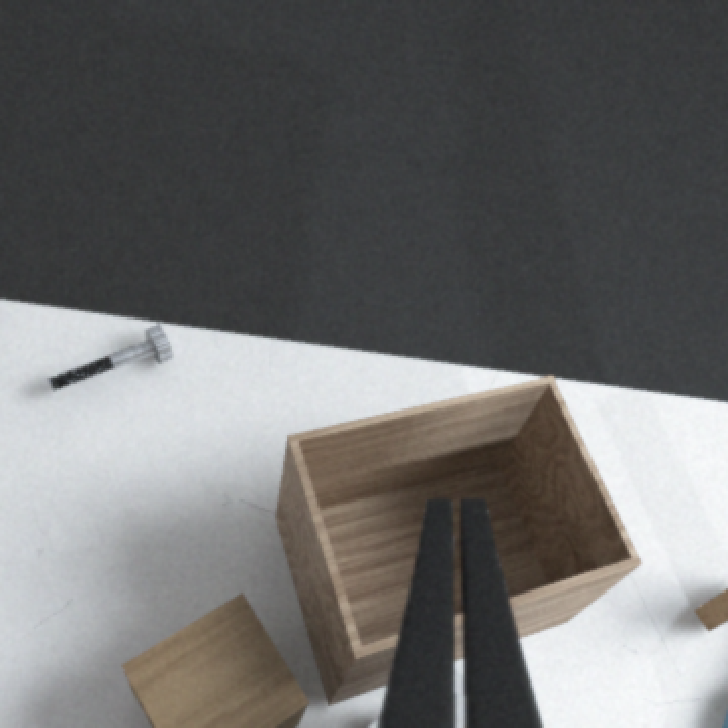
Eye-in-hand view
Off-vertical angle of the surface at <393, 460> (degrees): 0
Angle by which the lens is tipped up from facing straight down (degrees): 33
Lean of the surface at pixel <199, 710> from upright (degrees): 90
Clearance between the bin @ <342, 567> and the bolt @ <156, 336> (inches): 3
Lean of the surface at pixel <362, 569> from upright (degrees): 90
